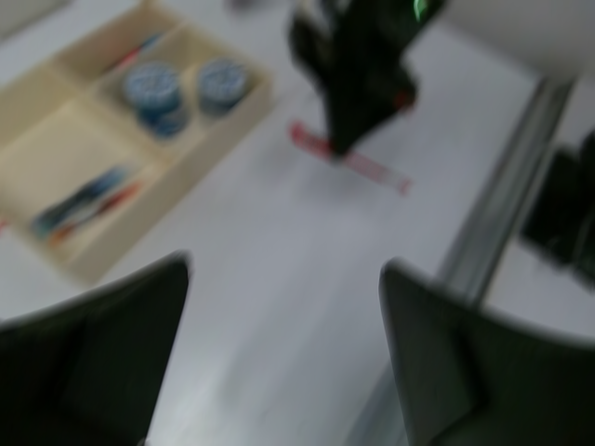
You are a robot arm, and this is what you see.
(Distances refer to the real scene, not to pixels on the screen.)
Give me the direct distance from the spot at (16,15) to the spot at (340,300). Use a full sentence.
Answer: Between the spot at (16,15) and the spot at (340,300), the distance is 62.0 cm.
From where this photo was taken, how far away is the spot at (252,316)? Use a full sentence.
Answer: The spot at (252,316) lies at roughly 41.2 cm from the camera.
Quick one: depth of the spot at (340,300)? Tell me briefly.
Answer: The depth of the spot at (340,300) is 43.2 cm.
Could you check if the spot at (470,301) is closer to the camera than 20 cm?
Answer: no
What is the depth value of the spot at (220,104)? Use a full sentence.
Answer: The distance between the lens and the spot at (220,104) is 46.4 cm.
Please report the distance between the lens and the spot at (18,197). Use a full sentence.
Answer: The camera sees the spot at (18,197) at a depth of 43.2 cm.
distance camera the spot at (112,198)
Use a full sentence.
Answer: In this image, the depth of the spot at (112,198) is roughly 44.7 cm.
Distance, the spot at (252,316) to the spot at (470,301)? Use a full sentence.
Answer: The estimated distance from the spot at (470,301) to the spot at (252,316) is 27.1 cm.
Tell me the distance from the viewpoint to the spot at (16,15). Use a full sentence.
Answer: The distance between the lens and the spot at (16,15) is 53.3 cm.
